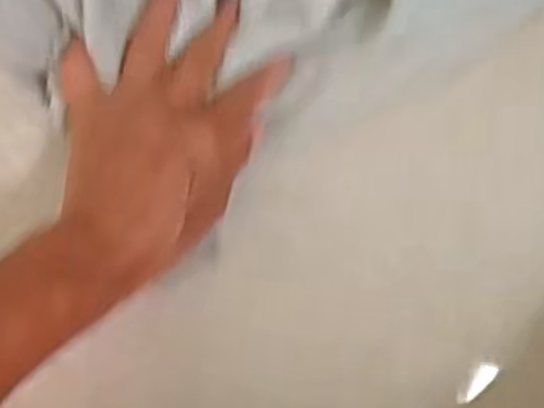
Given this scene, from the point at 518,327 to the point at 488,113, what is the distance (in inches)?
4.83

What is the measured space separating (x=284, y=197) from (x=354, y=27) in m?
0.099

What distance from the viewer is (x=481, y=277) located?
496 mm

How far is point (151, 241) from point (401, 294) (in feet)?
0.509

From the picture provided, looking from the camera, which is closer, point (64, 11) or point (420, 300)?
point (64, 11)

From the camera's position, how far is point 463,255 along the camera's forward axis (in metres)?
0.493

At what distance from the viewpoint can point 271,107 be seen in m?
0.462

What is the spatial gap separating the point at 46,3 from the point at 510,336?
1.022 ft

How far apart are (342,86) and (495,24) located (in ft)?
0.316

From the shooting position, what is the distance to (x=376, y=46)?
465 millimetres

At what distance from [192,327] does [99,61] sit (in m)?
0.148

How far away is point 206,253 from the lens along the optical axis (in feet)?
1.520

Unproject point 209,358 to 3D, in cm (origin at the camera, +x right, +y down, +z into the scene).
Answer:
(-3.4, 8.2, 46.7)

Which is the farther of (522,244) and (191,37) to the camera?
(522,244)

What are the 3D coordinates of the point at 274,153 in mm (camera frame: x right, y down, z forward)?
(1, -27, 466)

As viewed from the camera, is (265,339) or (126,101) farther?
(265,339)

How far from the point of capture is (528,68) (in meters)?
0.492

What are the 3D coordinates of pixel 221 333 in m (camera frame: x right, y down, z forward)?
(-0.027, 0.069, 0.467)

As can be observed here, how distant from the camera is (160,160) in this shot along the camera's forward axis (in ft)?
1.343

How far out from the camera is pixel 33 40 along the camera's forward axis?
1.449ft

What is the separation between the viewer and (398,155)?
47.8 centimetres
